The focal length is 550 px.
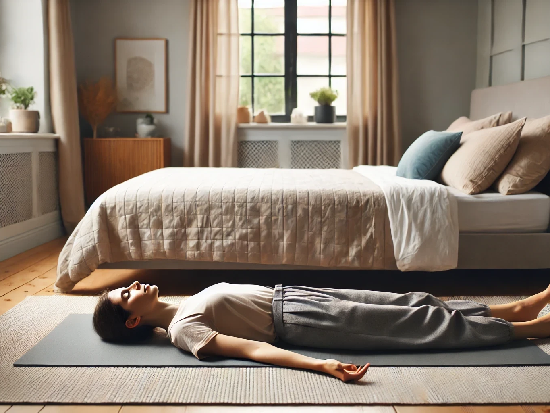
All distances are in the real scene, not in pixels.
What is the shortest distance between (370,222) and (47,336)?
150 centimetres

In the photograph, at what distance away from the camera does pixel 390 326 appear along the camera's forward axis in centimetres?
190

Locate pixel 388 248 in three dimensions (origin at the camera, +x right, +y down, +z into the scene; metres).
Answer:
(0.55, 0.20, 2.65)

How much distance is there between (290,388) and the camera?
171cm

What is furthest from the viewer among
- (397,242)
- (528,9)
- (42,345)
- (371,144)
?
(371,144)

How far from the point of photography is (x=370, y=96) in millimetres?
4852

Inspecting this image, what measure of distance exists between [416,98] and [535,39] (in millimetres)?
1449

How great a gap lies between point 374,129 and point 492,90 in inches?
44.7

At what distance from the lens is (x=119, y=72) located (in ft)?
16.6

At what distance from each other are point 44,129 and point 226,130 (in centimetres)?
149

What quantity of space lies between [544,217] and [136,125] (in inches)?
142

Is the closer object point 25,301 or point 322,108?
point 25,301

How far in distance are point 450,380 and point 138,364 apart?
3.40 ft

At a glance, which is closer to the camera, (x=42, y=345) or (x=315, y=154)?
(x=42, y=345)

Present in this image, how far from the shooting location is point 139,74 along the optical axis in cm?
506

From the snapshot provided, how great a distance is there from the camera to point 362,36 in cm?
486

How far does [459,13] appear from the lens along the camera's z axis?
4938mm

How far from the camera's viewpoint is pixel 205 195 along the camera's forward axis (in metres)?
2.70

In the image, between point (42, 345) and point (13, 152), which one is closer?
point (42, 345)

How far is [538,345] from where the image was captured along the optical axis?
6.65ft

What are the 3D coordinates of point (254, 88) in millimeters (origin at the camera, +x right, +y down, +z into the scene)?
(-193, -1106, 5172)

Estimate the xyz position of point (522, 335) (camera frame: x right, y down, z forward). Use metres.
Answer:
(0.92, 0.48, 2.02)

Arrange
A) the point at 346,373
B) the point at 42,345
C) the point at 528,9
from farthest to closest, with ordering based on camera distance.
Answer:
the point at 528,9 → the point at 42,345 → the point at 346,373
